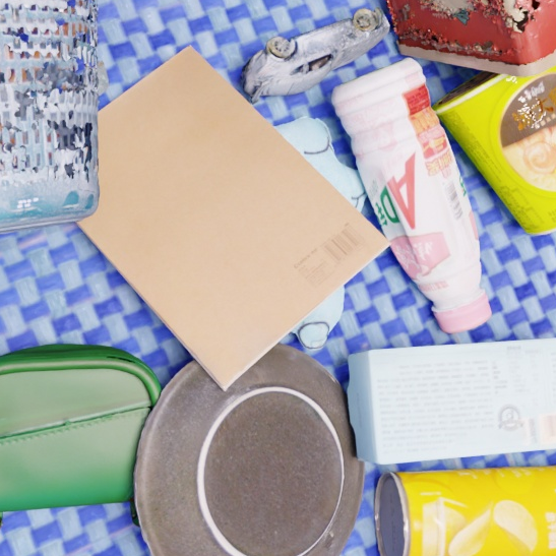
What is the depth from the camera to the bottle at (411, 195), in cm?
67.5
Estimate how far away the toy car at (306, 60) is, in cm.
68.9
